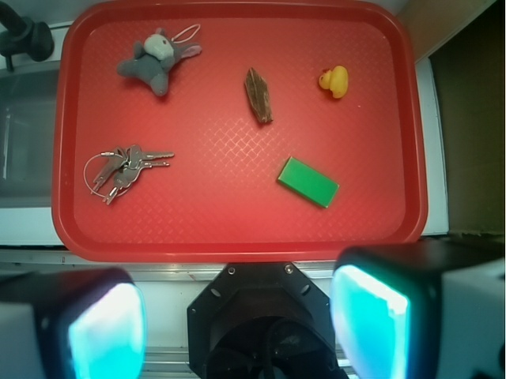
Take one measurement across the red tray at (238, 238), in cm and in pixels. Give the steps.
Real span ≈ 40.9 cm
Edges: (55, 131), (421, 131)
Span in pixels = 421 − 55 = 366 px
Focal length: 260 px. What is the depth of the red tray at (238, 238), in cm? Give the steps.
Depth = focal length × real span ÷ span in pixels = 260 × 40.9 ÷ 366 = 29.1 cm
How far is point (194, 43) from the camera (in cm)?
29.6
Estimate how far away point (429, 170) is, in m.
0.297
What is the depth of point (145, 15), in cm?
29.6
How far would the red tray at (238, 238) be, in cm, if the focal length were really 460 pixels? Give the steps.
Depth = focal length × real span ÷ span in pixels = 460 × 40.9 ÷ 366 = 51.4 cm
